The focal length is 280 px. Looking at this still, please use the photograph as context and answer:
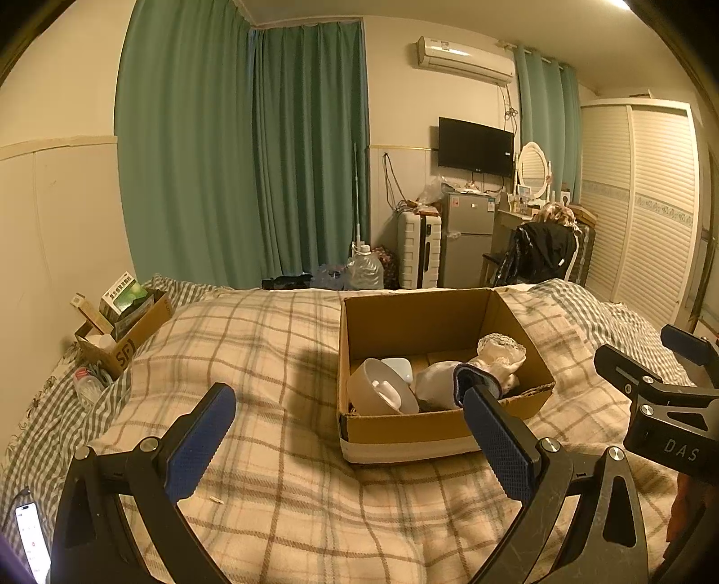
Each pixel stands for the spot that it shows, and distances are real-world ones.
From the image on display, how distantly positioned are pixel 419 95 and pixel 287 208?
59.11 inches

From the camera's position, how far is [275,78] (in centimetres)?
166.7

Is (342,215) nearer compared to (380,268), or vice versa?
(380,268)

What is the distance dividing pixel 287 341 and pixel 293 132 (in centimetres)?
217.1

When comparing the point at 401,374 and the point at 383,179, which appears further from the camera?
the point at 383,179

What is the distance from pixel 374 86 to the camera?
1723mm

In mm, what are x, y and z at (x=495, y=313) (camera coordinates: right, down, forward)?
(205, 8, 350)

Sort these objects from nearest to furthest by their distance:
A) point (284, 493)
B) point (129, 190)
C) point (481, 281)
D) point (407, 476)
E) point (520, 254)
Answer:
point (284, 493) → point (407, 476) → point (129, 190) → point (520, 254) → point (481, 281)

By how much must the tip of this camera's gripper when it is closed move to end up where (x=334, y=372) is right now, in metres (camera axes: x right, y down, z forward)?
(-0.021, 0.055, 0.247)

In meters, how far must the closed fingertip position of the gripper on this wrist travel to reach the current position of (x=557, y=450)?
0.097

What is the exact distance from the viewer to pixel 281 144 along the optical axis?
6.407ft

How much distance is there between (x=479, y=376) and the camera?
0.751 ft

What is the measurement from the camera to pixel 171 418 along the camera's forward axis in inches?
9.16

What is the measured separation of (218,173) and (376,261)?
114.9cm

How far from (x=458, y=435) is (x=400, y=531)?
115mm

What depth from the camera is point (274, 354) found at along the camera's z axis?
0.349 metres

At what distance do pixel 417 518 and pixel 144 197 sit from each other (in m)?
1.150

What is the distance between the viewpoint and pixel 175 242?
0.994 meters

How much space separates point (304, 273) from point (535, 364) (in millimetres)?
2311

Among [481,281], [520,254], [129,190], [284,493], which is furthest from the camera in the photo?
[481,281]

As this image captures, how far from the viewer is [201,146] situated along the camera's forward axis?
3.600 ft

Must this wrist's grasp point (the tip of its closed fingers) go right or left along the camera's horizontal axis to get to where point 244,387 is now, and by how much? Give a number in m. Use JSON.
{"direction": "left", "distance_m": 0.119}

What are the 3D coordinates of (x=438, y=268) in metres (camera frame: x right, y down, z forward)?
(0.686, -0.304, 2.039)

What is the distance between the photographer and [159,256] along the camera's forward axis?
88.2 centimetres

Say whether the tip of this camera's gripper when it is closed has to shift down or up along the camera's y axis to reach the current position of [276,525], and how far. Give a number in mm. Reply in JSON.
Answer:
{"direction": "down", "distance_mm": 142}

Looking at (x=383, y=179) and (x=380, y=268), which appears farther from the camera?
(x=383, y=179)

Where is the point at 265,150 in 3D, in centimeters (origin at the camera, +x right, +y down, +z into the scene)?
(-69.4, -129.1, 193.0)
